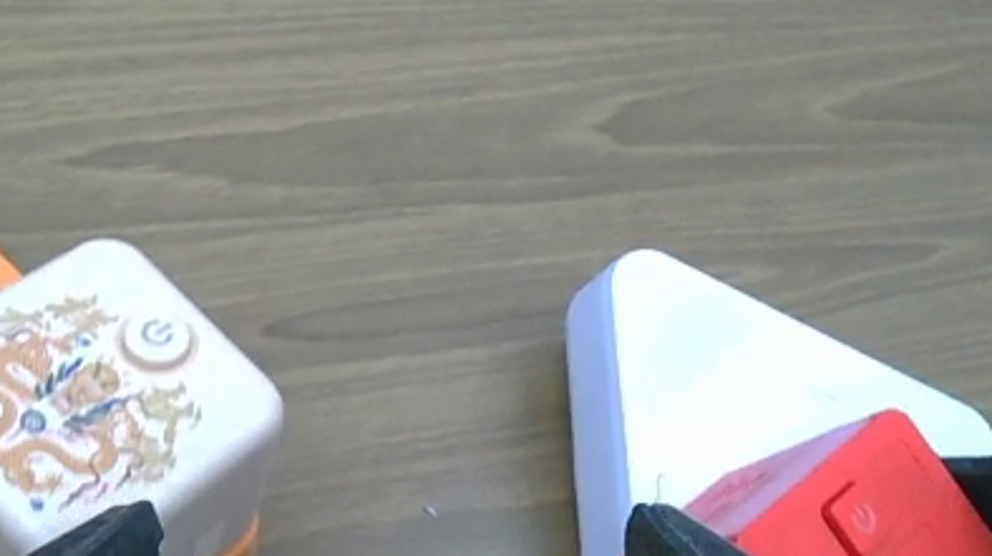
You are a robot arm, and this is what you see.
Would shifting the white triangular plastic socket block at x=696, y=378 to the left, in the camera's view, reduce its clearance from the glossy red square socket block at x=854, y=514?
no
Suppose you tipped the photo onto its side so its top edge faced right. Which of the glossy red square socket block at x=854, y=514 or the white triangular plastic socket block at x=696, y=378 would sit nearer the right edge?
the white triangular plastic socket block
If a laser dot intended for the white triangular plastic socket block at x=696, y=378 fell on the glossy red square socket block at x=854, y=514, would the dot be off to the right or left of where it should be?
right
